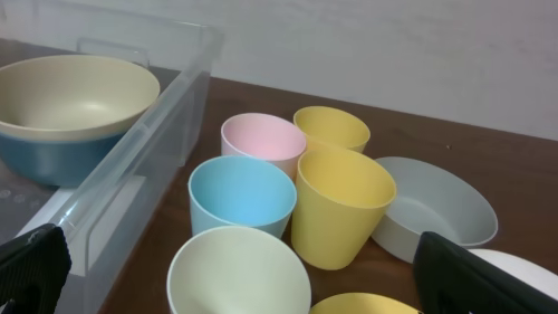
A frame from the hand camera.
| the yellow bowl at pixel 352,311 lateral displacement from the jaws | Right by 7.4 centimetres. |
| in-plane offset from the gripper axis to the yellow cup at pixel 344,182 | Right by 9.5 centimetres and down by 10.8 centimetres. |
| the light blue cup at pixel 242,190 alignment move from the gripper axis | Right by 0.5 centimetres and down by 10.0 centimetres. |
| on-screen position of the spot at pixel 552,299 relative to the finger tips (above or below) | Below. |
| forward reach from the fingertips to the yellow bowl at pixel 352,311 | 8.9 centimetres. |
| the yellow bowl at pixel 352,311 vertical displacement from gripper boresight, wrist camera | Down by 13.2 centimetres. |
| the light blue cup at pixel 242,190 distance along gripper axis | 17.6 centimetres. |
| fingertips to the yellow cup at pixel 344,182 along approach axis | 20.1 centimetres. |
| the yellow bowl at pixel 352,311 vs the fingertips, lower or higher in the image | Lower. |
